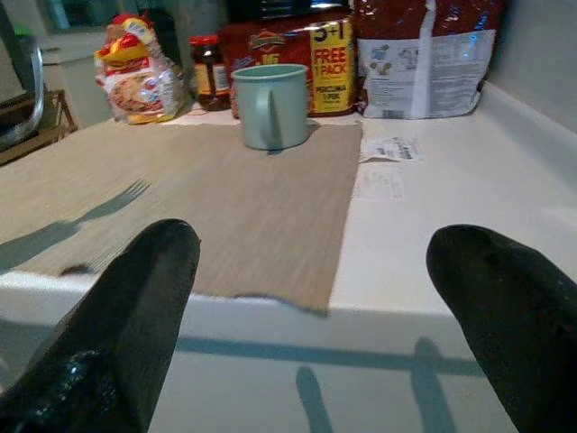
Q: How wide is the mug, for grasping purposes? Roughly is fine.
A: 3 in
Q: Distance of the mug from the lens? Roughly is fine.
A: 15 in
